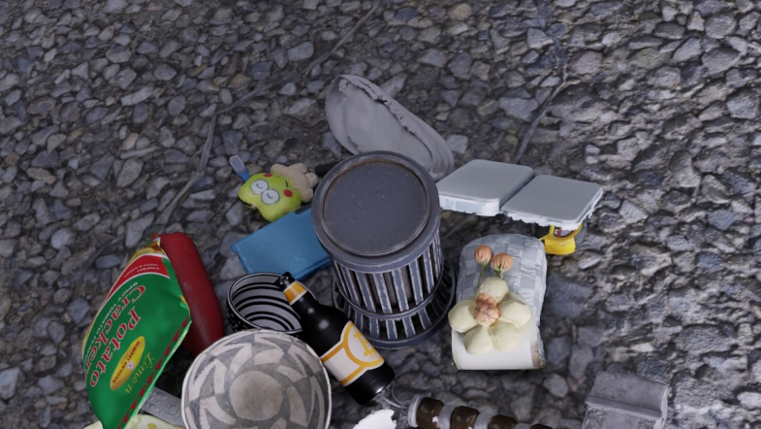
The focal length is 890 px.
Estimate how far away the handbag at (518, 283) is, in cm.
105.9
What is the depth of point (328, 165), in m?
1.24
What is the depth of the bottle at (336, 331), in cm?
107.3
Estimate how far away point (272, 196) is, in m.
1.23
